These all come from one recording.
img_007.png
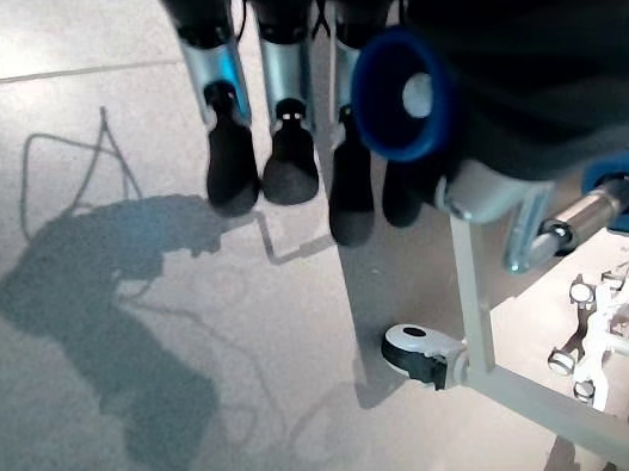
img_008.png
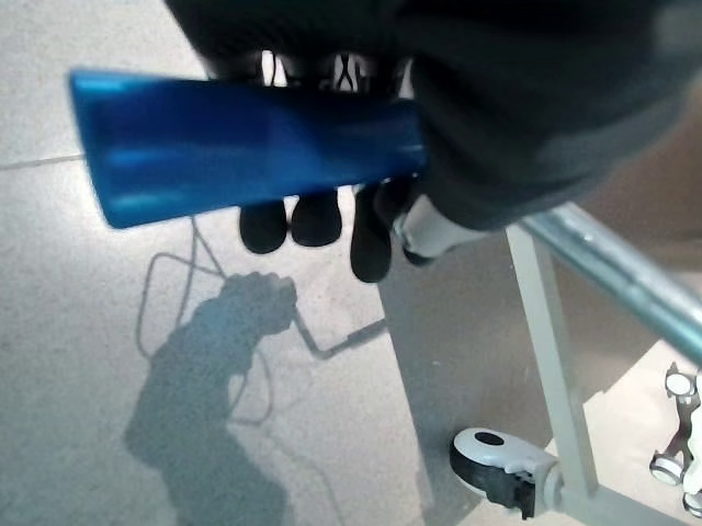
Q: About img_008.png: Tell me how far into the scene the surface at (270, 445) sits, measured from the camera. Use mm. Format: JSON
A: {"result_mm": 429}
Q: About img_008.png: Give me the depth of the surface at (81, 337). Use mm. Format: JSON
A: {"result_mm": 340}
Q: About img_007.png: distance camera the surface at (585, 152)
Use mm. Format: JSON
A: {"result_mm": 61}
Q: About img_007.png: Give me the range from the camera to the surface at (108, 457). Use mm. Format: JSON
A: {"result_mm": 472}
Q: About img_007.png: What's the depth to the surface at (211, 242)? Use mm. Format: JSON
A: {"result_mm": 517}
